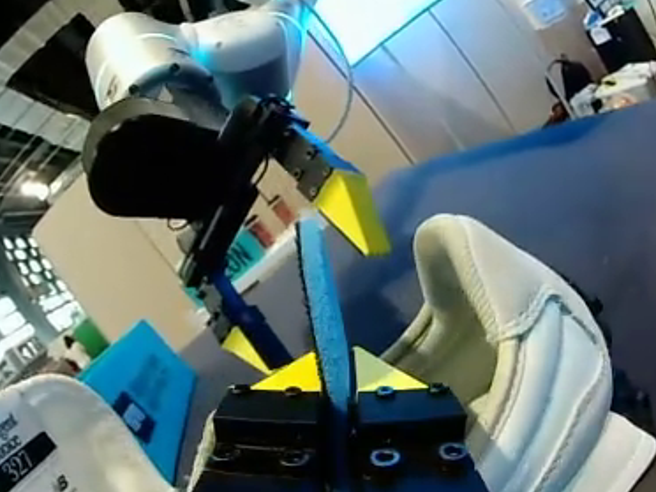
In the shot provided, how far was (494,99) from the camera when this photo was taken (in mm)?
2236

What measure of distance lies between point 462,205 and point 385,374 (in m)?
0.391

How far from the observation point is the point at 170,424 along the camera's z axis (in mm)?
412

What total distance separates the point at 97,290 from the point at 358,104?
215.4 centimetres

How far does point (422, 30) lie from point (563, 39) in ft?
3.722

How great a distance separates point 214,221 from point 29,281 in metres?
8.588

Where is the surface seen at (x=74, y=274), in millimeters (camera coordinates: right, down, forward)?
(-1795, 246, 2210)

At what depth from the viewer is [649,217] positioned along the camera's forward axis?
7.07 inches

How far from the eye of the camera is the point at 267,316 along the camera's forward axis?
0.644 meters

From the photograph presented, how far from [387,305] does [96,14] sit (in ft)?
22.095

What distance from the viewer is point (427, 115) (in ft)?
7.154

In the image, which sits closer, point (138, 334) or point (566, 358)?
point (566, 358)

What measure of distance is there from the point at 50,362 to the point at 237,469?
13.941 feet

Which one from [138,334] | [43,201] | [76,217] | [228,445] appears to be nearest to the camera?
[228,445]

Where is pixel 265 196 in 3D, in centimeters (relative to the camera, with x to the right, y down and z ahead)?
(-37.4, -29.0, 218.9)

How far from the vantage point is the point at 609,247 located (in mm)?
197

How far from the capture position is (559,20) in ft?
6.417

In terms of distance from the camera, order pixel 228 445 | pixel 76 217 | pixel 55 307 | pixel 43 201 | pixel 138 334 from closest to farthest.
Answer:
pixel 228 445 < pixel 138 334 < pixel 76 217 < pixel 55 307 < pixel 43 201

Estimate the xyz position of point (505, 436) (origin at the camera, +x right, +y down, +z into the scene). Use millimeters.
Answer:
(45, 51, 80)

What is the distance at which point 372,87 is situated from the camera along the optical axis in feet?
6.919

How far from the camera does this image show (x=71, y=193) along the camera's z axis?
2.128 m

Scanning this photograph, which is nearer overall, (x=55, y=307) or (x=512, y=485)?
(x=512, y=485)

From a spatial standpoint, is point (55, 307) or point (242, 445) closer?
point (242, 445)
